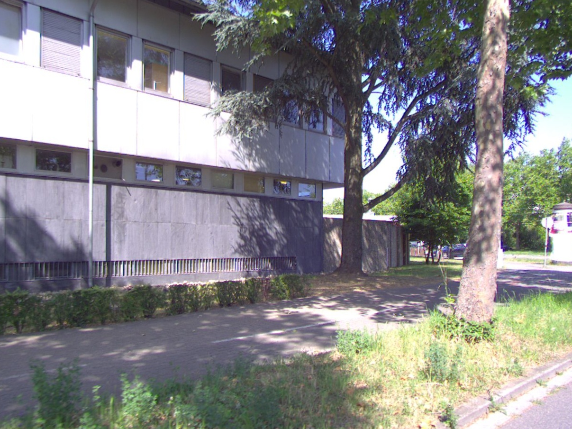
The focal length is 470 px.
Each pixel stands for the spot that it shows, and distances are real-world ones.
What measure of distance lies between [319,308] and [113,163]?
24.9ft

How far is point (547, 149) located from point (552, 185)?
20.7 feet

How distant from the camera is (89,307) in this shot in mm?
7746

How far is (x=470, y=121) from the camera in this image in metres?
16.9

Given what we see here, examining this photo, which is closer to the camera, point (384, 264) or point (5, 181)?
point (5, 181)

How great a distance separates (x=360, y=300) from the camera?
37.3 feet

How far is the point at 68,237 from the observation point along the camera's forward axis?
1236 cm

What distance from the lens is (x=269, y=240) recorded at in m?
18.0

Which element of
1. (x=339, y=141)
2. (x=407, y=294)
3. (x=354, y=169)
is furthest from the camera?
(x=339, y=141)

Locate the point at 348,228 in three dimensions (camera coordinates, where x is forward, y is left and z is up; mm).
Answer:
(17217, -2168, -477)

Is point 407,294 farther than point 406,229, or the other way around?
point 406,229

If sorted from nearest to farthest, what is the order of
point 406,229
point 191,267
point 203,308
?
point 203,308
point 191,267
point 406,229

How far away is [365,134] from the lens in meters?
14.2

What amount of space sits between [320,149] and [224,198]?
505cm

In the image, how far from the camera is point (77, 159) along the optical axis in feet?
41.8

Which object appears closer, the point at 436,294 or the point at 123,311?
the point at 123,311

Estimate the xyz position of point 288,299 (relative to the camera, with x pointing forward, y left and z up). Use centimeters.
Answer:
(1088, -6, -190)

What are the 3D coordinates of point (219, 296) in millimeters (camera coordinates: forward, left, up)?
(9767, 1406, -1651)

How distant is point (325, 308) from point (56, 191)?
25.6 feet

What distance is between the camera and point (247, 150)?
1666 cm

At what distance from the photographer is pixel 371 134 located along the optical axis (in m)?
14.2

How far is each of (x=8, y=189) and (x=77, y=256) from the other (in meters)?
2.48

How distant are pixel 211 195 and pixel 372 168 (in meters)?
5.76
